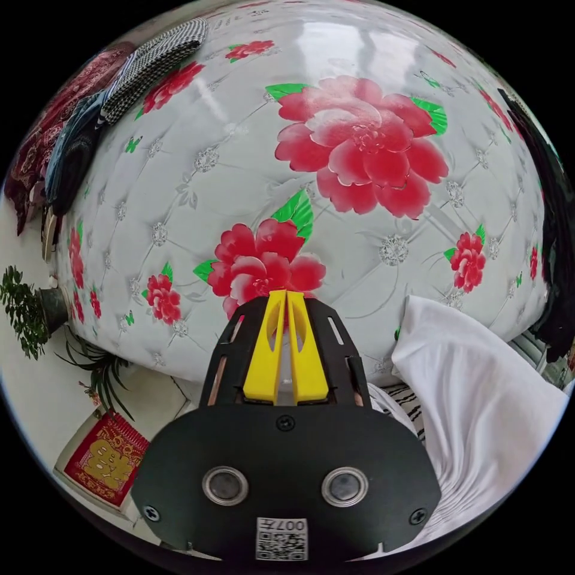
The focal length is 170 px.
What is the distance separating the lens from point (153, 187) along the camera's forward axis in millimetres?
162

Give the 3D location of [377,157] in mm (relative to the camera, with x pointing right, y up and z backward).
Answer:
(91, 139, -126)

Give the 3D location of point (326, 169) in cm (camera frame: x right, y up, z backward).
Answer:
(3.7, 12.1, -13.9)

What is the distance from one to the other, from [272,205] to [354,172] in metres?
0.091

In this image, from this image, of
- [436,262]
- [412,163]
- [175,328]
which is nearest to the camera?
[412,163]

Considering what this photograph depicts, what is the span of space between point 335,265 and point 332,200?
6.6 cm

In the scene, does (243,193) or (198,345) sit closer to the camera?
(243,193)

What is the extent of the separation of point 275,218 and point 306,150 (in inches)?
3.17

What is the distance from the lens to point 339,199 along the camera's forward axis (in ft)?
0.482

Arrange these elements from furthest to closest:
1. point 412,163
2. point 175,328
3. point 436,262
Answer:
point 175,328, point 436,262, point 412,163

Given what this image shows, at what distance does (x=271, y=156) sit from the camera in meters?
0.140

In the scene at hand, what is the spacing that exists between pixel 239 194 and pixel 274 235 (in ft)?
0.198

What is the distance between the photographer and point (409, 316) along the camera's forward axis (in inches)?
6.61

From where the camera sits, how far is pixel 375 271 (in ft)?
0.538

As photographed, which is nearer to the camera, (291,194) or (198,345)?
(291,194)

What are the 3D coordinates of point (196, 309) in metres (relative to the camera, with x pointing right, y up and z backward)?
(-0.126, -0.024, -0.205)

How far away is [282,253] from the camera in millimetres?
172

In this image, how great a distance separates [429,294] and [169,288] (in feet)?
1.123

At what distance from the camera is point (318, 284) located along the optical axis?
177 mm

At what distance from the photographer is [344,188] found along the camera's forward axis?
14.3cm

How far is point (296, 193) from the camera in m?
0.151

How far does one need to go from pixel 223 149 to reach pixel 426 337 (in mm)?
334

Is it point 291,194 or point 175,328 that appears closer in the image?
point 291,194
